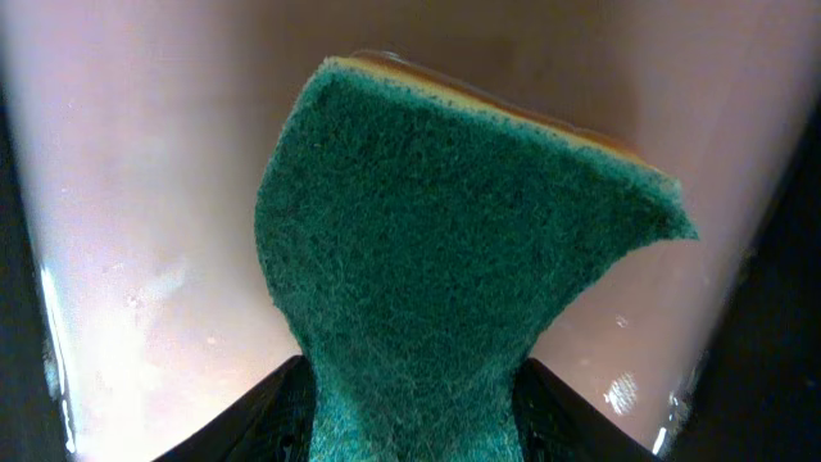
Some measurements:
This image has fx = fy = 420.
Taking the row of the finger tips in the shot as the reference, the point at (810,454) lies below it.
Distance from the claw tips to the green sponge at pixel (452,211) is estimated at 1.8 in.
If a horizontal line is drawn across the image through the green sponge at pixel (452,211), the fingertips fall below it.
